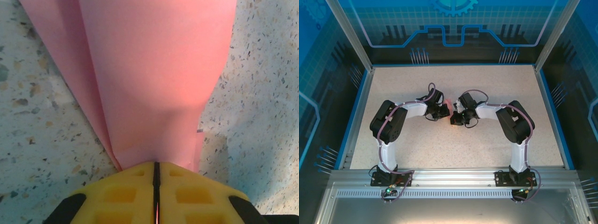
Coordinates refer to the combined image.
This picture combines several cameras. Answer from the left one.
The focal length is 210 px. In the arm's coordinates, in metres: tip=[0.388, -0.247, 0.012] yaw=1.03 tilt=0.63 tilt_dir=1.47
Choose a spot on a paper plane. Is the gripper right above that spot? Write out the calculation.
Paper plane: at (154, 63)
Spot straight below the gripper: (153, 169)
Offset right in the picture ≈ -0.005 m
Offset up in the picture ≈ 0.049 m
Picture right, in the arm's axes = (cos(yaw), sin(yaw)) = (cos(1.03), sin(1.03)) = (0.515, 0.857)
Picture up, in the arm's axes = (-sin(yaw), cos(yaw)) = (-0.857, 0.515)
Move = offset right · picture right + offset up · picture up = -0.005 · (0.515, 0.857) + 0.049 · (-0.857, 0.515) = (-0.045, 0.021) m
New position = tip + move = (0.388, -0.247) + (-0.045, 0.021) = (0.343, -0.226) m
Length of the move = √((-0.045)² + 0.021²) = 0.050 m
Lined up (within 0.02 m)? 0.050 ≥ 0.02, so no
